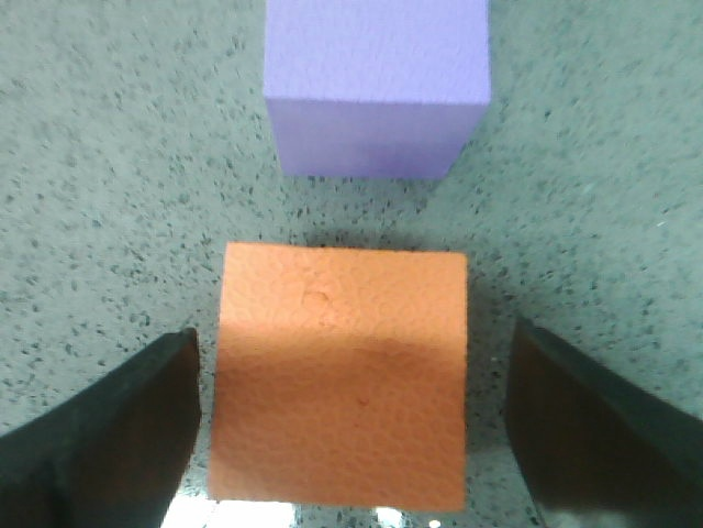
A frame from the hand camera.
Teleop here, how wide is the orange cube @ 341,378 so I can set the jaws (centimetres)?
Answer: Somewhere near 5.8 centimetres.
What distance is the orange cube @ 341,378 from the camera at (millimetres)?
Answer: 126 millimetres, roughly.
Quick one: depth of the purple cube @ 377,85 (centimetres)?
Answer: The camera is 14.4 centimetres from the purple cube @ 377,85.
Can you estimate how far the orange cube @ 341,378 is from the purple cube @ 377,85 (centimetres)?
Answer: The distance is about 7.6 centimetres.
